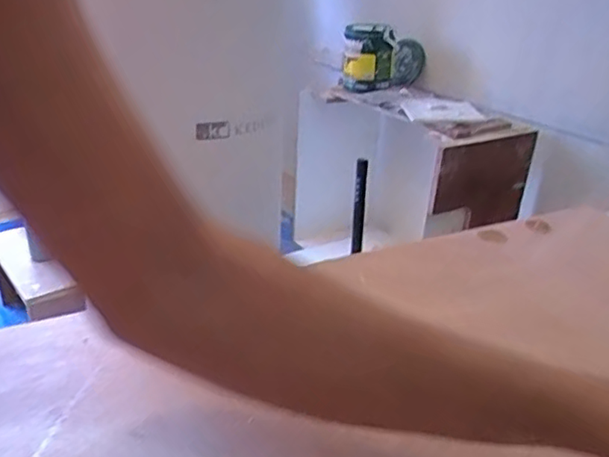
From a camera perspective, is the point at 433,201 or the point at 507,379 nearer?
the point at 507,379

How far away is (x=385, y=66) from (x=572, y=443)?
1469 millimetres

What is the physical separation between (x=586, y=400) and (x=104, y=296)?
0.831 feet

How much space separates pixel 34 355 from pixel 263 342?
8.46 inches

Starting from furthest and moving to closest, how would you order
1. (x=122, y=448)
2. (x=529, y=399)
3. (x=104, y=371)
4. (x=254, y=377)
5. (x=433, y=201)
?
1. (x=433, y=201)
2. (x=104, y=371)
3. (x=122, y=448)
4. (x=254, y=377)
5. (x=529, y=399)

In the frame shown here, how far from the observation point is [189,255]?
0.32 metres

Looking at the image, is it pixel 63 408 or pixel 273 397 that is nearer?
pixel 273 397

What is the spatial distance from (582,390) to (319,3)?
2.08 m

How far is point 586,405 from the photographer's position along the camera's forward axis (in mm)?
281

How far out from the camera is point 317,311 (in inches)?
12.48

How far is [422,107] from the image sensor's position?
156.4cm

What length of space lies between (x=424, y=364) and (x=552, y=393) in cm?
6.2

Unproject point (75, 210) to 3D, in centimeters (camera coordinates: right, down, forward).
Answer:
(-11.9, -1.0, 30.8)

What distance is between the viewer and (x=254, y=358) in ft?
1.06

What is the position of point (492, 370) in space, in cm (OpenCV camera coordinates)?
(9.3, 7.0, 29.3)

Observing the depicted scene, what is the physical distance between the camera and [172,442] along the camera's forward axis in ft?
1.19

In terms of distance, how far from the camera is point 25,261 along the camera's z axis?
59.46 inches

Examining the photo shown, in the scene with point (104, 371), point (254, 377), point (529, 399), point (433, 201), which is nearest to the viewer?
point (529, 399)

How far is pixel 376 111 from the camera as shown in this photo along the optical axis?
1606 mm

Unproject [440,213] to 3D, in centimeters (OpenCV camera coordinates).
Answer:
(32.8, -3.5, 142.7)

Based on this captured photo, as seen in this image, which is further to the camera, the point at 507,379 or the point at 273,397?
the point at 273,397

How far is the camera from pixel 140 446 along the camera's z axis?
1.180 ft

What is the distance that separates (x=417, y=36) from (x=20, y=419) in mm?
1603
